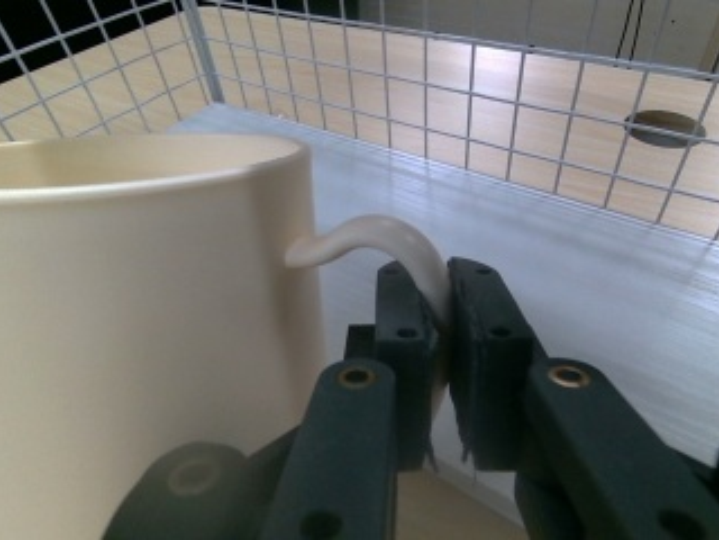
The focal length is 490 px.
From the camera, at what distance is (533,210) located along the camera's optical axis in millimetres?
239

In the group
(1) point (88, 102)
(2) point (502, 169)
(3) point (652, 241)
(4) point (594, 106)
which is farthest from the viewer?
(1) point (88, 102)

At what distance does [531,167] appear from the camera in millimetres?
285

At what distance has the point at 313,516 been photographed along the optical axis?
0.158ft

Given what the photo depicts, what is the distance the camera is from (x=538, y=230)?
0.228 metres

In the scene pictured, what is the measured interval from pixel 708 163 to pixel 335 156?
0.731 ft

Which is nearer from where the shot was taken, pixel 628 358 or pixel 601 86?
pixel 628 358

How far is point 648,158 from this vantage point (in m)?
0.288

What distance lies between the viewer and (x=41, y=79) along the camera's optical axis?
485mm

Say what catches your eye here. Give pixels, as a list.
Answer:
- thin curved handle (387, 241)

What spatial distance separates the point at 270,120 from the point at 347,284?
17.8 cm

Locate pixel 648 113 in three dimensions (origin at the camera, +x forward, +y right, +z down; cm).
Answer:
(33.1, 20.4, -11.1)

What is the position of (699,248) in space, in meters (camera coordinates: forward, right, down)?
(0.208, 0.152, -0.010)

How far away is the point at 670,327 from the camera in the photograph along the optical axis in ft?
0.592

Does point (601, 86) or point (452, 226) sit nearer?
point (452, 226)

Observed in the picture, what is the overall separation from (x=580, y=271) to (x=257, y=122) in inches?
9.38

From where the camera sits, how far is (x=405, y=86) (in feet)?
1.284

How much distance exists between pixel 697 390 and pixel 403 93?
298 mm
